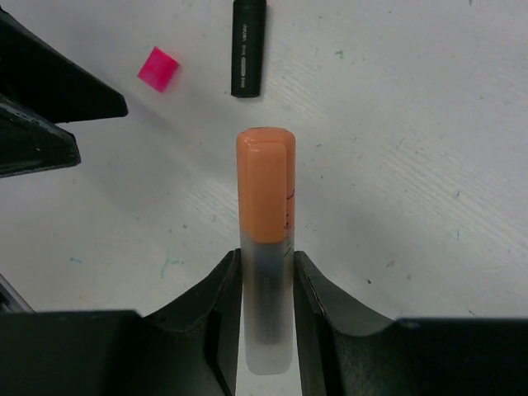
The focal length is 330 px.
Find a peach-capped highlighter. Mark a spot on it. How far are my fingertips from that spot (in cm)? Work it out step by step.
Where the fingertips would meet: pixel (267, 242), depth ≈ 14.9 cm
Peach-capped highlighter: pixel (265, 148), depth ≈ 12.1 cm
Ahead = object depth − fingertip depth = 12.1 − 14.9 = -2.8 cm
Right of the fingertips ≈ -0.1 cm
Down from the fingertips ≈ -3.8 cm
Distance = √(ahead² + right² + down²) = √((-2.8)² + (-0.1)² + (-3.8)²) = 4.7 cm
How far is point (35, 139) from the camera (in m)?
0.119
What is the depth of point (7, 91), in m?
0.179
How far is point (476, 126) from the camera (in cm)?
21.5
